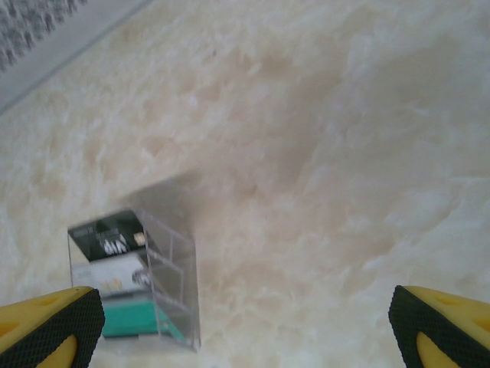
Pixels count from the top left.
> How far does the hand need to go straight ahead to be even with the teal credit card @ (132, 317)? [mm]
113 mm
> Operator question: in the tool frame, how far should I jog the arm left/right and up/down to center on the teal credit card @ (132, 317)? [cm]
9.6 cm left, 13.8 cm down
